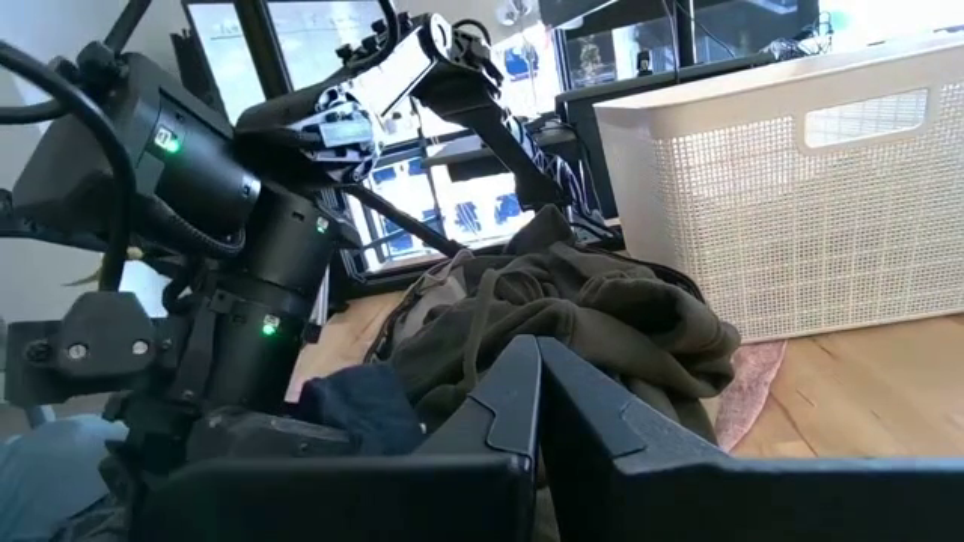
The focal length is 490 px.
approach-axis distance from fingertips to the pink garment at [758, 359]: 0.262 metres.
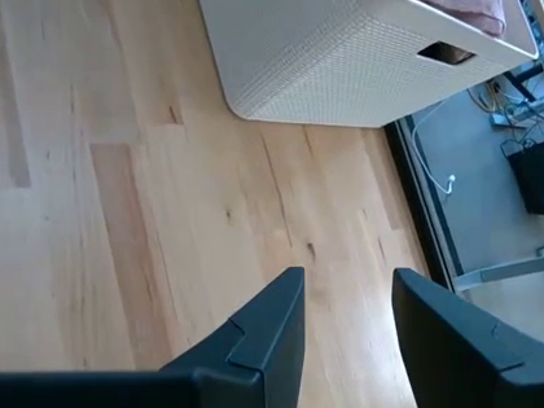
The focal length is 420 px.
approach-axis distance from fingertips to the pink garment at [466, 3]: 0.310 metres.
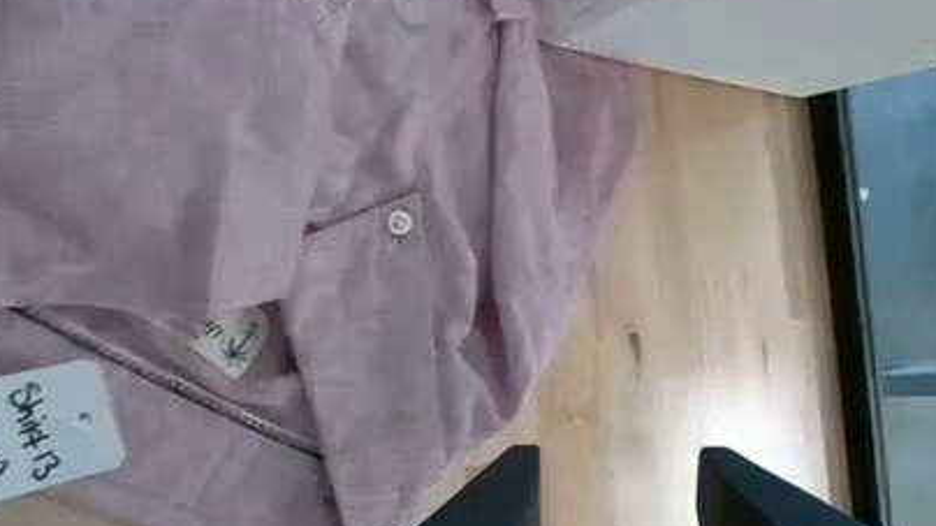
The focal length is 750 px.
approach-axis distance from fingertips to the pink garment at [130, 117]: 0.105 metres.
